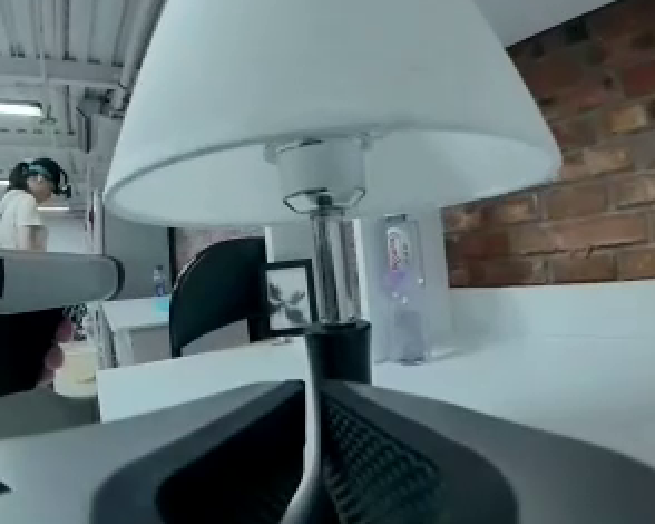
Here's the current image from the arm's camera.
Which is at a greater distance from the camera, the spot at (584, 217) or the spot at (128, 335)? Answer: spot at (128, 335)
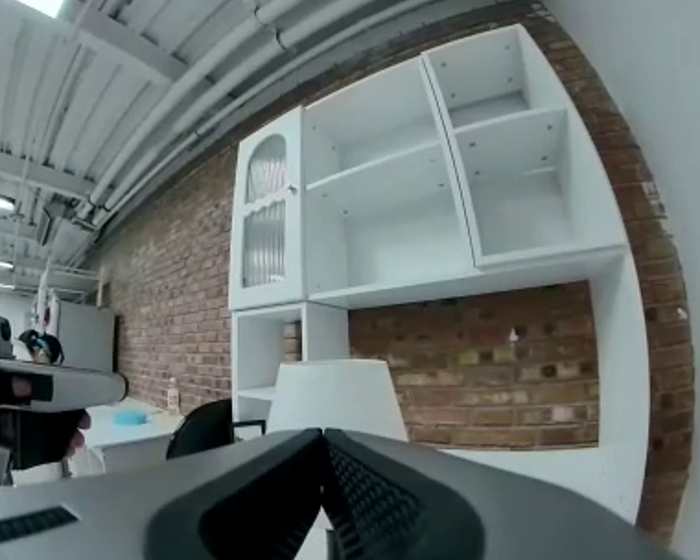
Which is at a greater distance from the camera, the spot at (535, 439) or the spot at (144, 448)? Answer: spot at (144, 448)
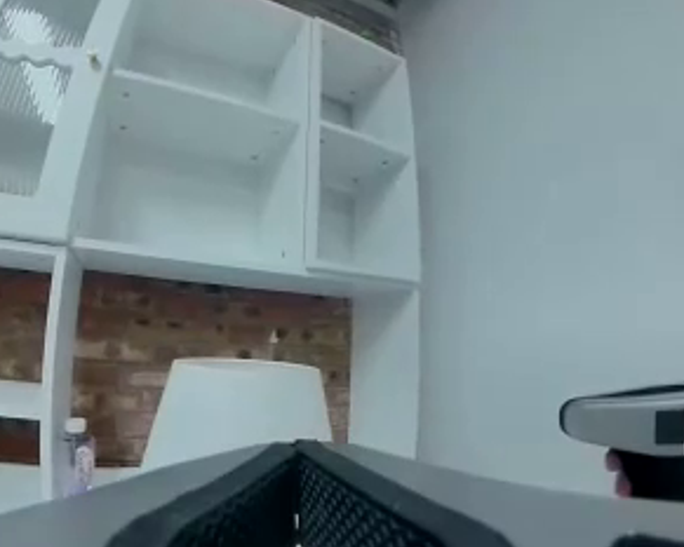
Which is at a greater distance from the camera, the spot at (224, 369) or the spot at (464, 515)? Answer: spot at (224, 369)
